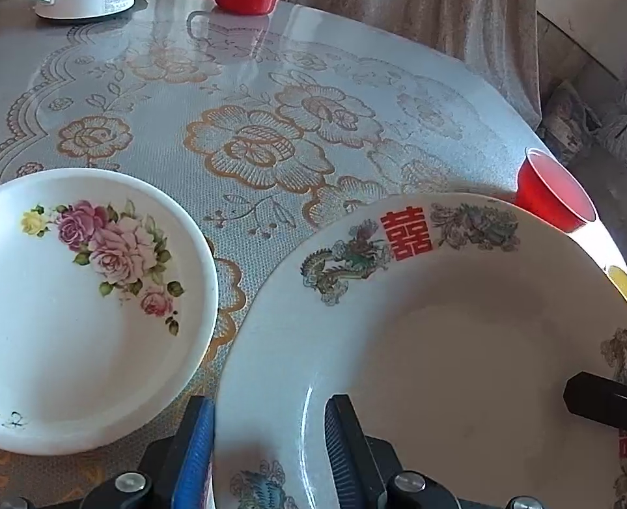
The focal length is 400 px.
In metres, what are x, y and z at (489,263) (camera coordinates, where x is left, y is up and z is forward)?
(-0.080, -0.003, 0.169)

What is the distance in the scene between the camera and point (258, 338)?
12.7cm

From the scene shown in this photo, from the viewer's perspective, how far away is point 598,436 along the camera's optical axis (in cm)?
13.3

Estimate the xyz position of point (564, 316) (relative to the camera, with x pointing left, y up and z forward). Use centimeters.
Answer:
(-12.0, -2.5, 16.2)

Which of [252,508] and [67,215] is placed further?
[67,215]

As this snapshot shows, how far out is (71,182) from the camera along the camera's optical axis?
190 mm

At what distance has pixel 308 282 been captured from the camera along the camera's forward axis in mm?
145

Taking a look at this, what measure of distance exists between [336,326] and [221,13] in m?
0.52

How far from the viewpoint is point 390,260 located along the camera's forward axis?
0.16 m

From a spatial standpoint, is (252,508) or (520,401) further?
(520,401)

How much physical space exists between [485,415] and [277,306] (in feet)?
0.32

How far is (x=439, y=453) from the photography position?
13.7cm

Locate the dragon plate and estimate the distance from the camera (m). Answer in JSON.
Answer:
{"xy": [454, 340], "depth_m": 0.160}

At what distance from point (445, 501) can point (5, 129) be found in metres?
0.34

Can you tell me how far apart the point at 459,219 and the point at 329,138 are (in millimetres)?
198

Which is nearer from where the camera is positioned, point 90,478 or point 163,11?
point 90,478

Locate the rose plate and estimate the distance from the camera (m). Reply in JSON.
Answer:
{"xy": [56, 301], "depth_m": 0.164}

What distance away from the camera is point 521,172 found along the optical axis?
0.39 metres

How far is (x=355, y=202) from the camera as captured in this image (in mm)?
297
